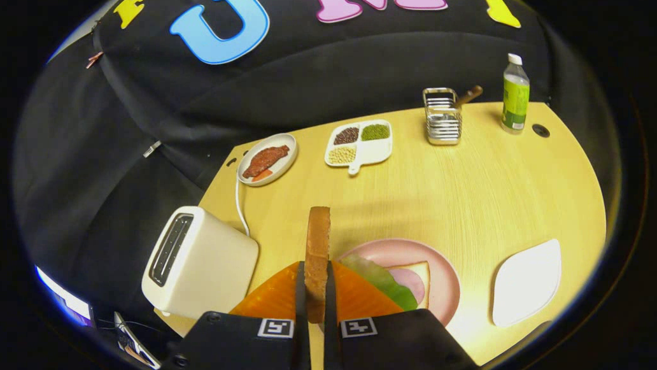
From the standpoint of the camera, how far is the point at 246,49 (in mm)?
456

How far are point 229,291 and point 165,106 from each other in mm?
883

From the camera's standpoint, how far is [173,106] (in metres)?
0.638

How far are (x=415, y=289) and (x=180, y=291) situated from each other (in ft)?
1.027

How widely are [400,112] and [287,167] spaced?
38.0 cm

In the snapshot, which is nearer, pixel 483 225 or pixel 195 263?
pixel 195 263

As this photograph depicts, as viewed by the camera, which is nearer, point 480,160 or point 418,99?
point 480,160

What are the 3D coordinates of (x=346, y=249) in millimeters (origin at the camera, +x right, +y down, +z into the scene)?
(31, 122, 329)

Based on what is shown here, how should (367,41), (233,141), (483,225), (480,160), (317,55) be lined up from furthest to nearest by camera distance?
(233,141), (317,55), (367,41), (480,160), (483,225)

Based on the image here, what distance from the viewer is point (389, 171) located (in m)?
0.418

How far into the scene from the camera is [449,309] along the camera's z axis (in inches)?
7.50

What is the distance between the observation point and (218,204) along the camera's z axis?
0.571 m

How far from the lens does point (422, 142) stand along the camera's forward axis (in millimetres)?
440

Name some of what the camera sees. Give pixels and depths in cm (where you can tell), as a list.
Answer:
- wire rack (442, 116)
- white tray (525, 281)
- white toaster (199, 262): 23.9 cm
- bread slice (420, 270): 24.4 cm
- leafy greens (382, 279): 19.8 cm
- green-labelled bottle (515, 94)

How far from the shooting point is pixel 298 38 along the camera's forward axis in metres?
0.429

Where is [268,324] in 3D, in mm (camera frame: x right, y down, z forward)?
(-23, 64, 63)

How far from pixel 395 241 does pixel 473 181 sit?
0.668 feet

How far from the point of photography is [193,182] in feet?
2.949
